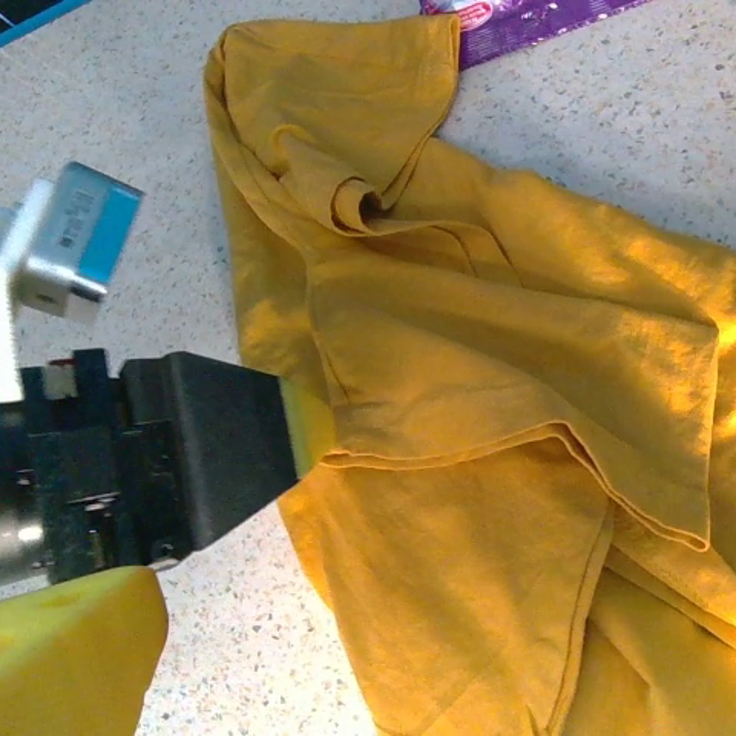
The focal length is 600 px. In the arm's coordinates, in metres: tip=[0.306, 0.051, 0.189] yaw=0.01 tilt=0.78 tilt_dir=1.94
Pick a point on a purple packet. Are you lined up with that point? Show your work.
Purple packet: at (497, 26)
Going straight down, the gripper lands at: (574, 563)
Error right in the picture ≈ -0.030 m
Error up in the picture ≈ 0.269 m
Picture right, in the arm's axes = (cos(yaw), sin(yaw)) = (cos(0.01), sin(0.01)) = (1.000, 0.010)
Picture up, in the arm's axes = (-sin(yaw), cos(yaw)) = (-0.010, 1.000)
Move = error right × picture right + error up × picture up = -0.030 × (1.000, 0.010) + 0.269 × (-0.010, 1.000) = (-0.033, 0.269) m
New position = tip + move = (0.306, 0.051) + (-0.033, 0.269) = (0.273, 0.320) m
Length of the move = √((-0.033)² + 0.269²) = 0.271 m
Lined up (within 0.02 m)? 0.271 ≥ 0.02, so no
